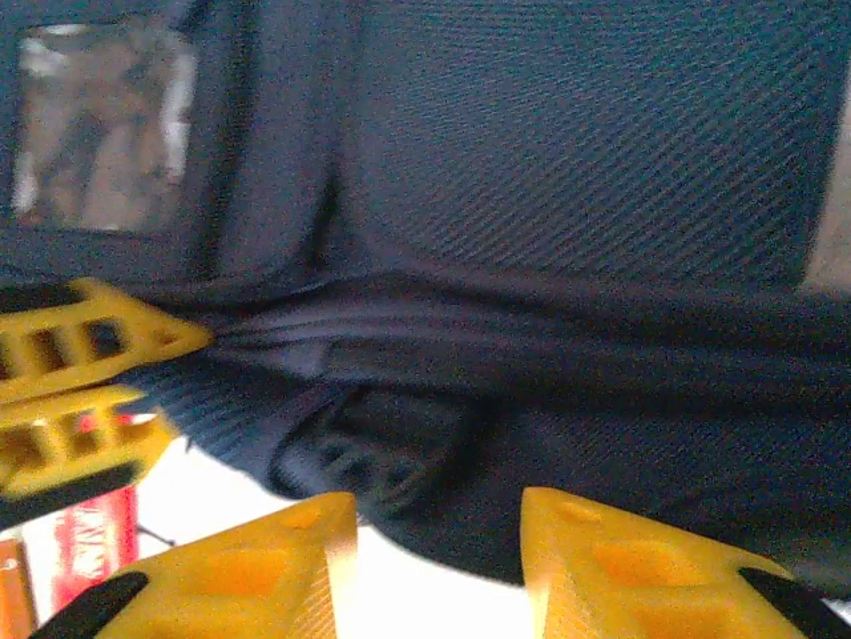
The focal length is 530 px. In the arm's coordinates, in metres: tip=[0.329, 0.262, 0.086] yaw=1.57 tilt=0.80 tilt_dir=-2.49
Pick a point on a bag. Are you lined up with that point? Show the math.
Bag: at (600, 160)
Where the gripper would land if it went straight down: (486, 500)
Offset right in the picture ≈ 0.028 m
Offset up in the picture ≈ 0.066 m
Picture right, in the arm's axes = (cos(yaw), sin(yaw)) = (cos(1.57), sin(1.57)) = (0.001, 1.000)
Picture up, in the arm's axes = (-sin(yaw), cos(yaw)) = (-1.000, 0.001)
Move = offset right × picture right + offset up × picture up = 0.028 × (0.001, 1.000) + 0.066 × (-1.000, 0.001) = (-0.066, 0.028) m
Target = tip + move = (0.329, 0.262) + (-0.066, 0.028) = (0.263, 0.290) m
Length of the move = √((-0.066)² + 0.028²) = 0.072 m
Lined up (within 0.02 m)? 0.072 ≥ 0.02, so no
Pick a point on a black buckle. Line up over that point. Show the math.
Black buckle: at (386, 445)
Where the gripper would land if it went straight down: (486, 500)
Offset right in the picture ≈ -0.021 m
Offset up in the picture ≈ 0.011 m
Picture right, in the arm's axes = (cos(yaw), sin(yaw)) = (cos(1.57), sin(1.57)) = (0.001, 1.000)
Picture up, in the arm's axes = (-sin(yaw), cos(yaw)) = (-1.000, 0.001)
Move = offset right × picture right + offset up × picture up = -0.021 × (0.001, 1.000) + 0.011 × (-1.000, 0.001) = (-0.011, -0.021) m
Target = tip + move = (0.329, 0.262) + (-0.011, -0.021) = (0.318, 0.241) m
Length of the move = √((-0.011)² + (-0.021)²) = 0.024 m
Lined up before the move (within 0.02 m)? 0.024 ≥ 0.02, so no
